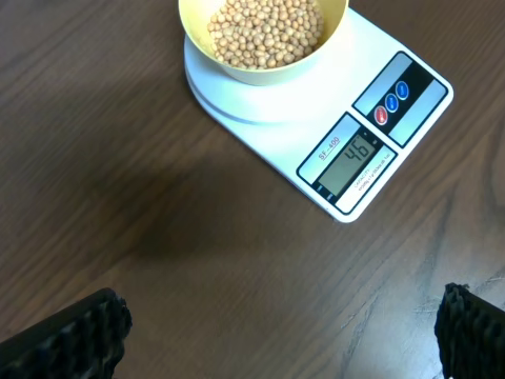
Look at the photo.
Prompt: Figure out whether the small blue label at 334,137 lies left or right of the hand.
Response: Right.

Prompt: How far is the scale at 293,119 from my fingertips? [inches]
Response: Approx. 7.8 inches.

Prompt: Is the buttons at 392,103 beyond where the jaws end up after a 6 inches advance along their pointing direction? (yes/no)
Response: Yes.

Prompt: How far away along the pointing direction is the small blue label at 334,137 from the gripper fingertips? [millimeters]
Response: Approx. 198 millimeters.

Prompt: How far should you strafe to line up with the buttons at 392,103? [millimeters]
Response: 91 millimeters to the right.

